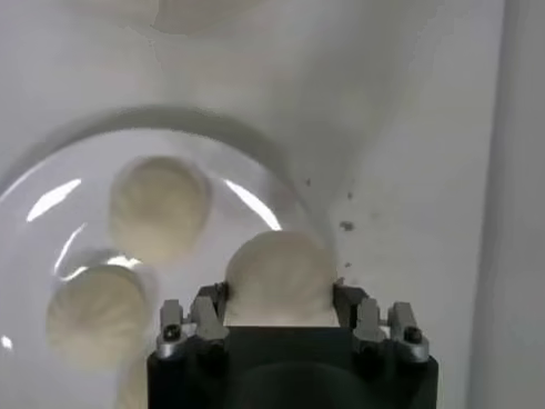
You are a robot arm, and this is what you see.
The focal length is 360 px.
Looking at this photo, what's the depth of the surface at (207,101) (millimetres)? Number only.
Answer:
360
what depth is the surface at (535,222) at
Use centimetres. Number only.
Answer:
38.5
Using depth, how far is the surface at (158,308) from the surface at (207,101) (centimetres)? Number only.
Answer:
21.2
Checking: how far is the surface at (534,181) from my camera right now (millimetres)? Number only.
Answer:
390
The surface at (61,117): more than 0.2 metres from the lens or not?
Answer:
Yep
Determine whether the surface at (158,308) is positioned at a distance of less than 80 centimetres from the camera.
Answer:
Yep
